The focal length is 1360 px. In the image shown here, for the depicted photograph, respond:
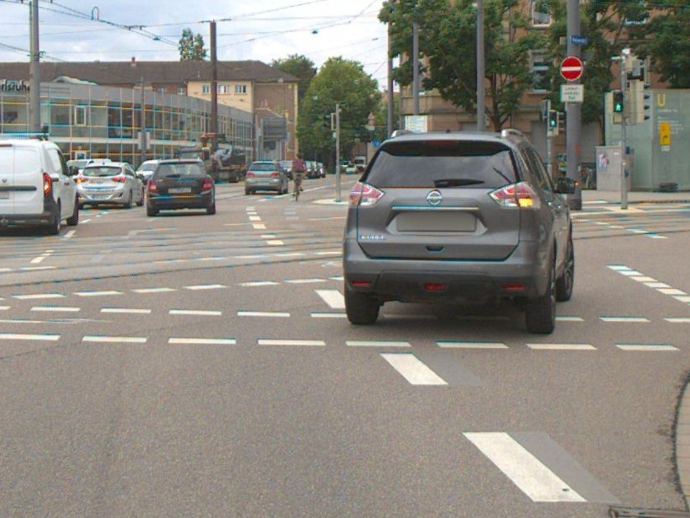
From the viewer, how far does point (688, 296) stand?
15099 mm

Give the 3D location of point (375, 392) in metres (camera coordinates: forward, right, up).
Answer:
(8.90, 0.19, -0.82)

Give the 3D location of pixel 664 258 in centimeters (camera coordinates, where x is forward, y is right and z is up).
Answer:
(2016, 457, 3)

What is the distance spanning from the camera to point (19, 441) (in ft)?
23.2

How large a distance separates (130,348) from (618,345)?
395 cm

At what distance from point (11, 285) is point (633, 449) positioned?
8.69 metres

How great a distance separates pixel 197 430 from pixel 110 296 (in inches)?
264

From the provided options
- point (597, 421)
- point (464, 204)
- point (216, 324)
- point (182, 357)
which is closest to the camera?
point (597, 421)

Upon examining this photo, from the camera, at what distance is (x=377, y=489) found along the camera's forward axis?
20.9 ft

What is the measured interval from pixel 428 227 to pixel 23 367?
3453 mm

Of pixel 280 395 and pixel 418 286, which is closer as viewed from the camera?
pixel 280 395

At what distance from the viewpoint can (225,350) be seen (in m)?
10.4

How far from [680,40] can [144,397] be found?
64.8 meters

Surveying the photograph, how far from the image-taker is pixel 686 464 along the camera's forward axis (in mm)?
7210

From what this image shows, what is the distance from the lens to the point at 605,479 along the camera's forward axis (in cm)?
683

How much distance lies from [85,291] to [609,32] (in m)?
63.5

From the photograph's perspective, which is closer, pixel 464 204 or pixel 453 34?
pixel 464 204

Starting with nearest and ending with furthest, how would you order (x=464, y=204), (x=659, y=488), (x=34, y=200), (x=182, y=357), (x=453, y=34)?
1. (x=659, y=488)
2. (x=182, y=357)
3. (x=464, y=204)
4. (x=34, y=200)
5. (x=453, y=34)

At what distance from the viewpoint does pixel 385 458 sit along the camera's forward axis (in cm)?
705

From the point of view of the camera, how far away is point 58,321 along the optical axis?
11798 mm

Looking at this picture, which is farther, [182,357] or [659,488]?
[182,357]

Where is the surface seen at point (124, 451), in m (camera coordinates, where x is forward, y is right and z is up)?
(6.93, -1.12, -0.94)

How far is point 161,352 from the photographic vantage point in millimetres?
10354
